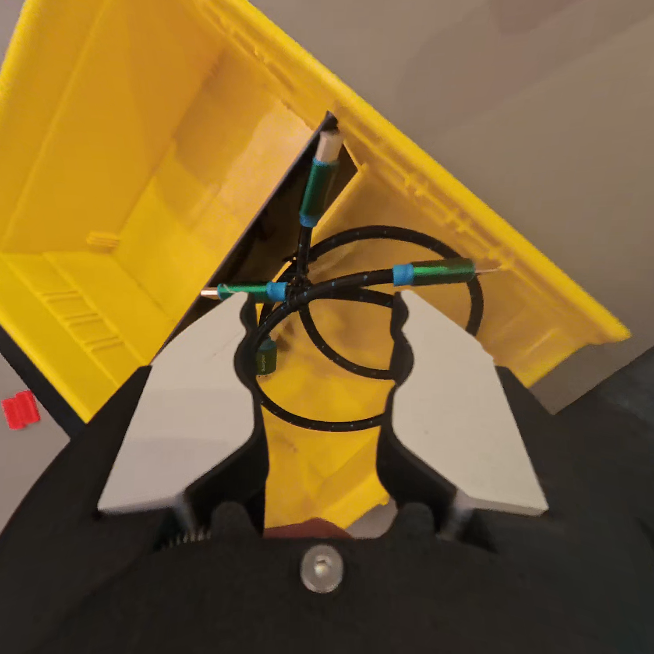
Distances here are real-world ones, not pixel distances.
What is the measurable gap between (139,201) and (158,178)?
27 mm

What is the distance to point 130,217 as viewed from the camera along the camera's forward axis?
28.6 centimetres

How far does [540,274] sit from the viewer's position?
125mm

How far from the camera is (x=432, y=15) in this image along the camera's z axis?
0.200 m

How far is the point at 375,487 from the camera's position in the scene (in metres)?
0.205

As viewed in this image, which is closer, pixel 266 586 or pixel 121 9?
pixel 266 586

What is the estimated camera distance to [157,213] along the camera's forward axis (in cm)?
27.7

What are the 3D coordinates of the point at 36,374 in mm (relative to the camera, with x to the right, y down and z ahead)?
(-314, 50, 378)

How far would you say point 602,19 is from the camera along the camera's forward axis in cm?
17.8

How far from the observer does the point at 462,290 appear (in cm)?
21.6

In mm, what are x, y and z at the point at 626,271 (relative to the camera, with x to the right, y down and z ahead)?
(162, -31, 193)

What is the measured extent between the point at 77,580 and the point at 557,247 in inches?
9.38

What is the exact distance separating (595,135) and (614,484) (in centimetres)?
23.0

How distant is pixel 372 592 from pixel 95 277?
11.80 inches

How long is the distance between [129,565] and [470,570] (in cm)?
4.9

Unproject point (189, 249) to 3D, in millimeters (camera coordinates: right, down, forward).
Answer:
(-108, -61, 273)

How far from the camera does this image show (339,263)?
0.238 meters

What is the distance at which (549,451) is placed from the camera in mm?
70
